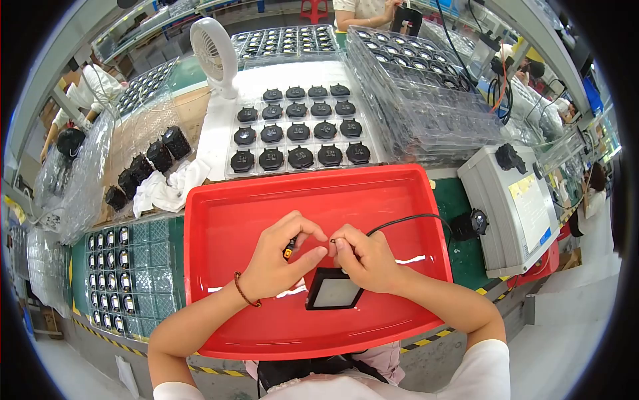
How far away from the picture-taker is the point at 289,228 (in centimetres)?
23.2

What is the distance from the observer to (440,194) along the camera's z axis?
41.4cm

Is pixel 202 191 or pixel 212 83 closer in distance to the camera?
pixel 202 191

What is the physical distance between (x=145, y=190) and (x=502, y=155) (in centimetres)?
77.4

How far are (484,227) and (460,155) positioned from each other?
16.0cm

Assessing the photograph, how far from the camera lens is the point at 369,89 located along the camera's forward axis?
40.8 cm

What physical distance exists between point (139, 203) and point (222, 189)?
0.764 feet

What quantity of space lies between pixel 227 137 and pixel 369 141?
320mm

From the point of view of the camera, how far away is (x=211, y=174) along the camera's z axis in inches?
14.99

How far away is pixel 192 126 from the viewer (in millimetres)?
453

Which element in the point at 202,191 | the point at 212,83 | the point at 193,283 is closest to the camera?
the point at 193,283

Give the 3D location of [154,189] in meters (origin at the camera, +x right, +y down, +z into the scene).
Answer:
(-0.350, -0.035, 0.346)

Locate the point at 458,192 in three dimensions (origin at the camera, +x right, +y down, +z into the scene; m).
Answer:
(0.353, -0.032, 0.410)

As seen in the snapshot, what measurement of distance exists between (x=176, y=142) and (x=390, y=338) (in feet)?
1.83

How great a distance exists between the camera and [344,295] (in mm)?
278

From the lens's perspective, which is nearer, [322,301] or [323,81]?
[322,301]

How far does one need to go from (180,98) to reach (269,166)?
1.469 feet

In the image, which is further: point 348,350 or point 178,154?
point 178,154

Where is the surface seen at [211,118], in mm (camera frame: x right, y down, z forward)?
(-262, -220, 438)

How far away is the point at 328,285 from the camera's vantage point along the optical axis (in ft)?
0.86

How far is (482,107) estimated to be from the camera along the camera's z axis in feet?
1.16

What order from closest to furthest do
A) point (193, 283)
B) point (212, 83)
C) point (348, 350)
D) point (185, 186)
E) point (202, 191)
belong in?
point (348, 350)
point (193, 283)
point (202, 191)
point (185, 186)
point (212, 83)

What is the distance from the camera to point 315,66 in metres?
0.51
